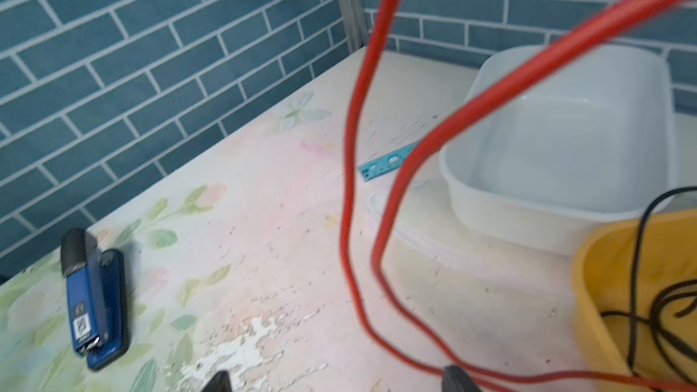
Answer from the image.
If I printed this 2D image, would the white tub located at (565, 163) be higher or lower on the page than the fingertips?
higher

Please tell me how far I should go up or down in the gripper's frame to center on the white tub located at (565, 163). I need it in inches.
1.9 in down

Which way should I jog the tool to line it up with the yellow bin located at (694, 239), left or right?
right

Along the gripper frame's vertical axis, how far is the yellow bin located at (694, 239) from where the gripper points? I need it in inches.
1.6 in down

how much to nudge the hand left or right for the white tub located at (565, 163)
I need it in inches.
9.6 in right

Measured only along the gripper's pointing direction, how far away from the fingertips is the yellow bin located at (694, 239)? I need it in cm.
~12.4 cm

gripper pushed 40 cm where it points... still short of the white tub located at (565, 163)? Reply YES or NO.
NO

